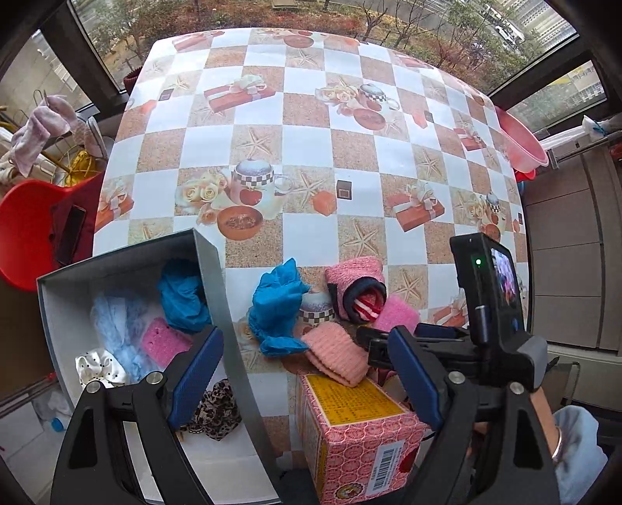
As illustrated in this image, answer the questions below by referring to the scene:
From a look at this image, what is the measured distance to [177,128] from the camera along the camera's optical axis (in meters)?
0.251

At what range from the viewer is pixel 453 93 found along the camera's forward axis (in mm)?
336

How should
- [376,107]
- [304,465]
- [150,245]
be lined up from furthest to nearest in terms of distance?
1. [376,107]
2. [304,465]
3. [150,245]

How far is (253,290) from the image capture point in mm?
263

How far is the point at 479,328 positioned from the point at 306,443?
0.186 meters

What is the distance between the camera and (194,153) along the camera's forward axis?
25.6cm

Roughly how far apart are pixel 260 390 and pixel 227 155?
0.290 meters

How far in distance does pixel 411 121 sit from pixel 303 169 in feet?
0.716

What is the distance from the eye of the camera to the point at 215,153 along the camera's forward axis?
0.261m

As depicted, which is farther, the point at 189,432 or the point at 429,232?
the point at 429,232

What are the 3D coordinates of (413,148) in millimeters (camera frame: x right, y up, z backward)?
(169, 181, -311)

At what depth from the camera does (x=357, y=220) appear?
288 mm

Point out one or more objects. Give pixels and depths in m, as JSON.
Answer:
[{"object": "leopard-print scrunchie", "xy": [214, 412], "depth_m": 0.196}]

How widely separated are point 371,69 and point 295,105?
17.9 cm

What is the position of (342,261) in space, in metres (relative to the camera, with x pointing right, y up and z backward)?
(0.044, 0.005, -0.282)

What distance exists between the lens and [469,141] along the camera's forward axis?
339 mm

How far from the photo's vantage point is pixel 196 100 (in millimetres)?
256

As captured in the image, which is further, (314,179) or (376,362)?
(314,179)
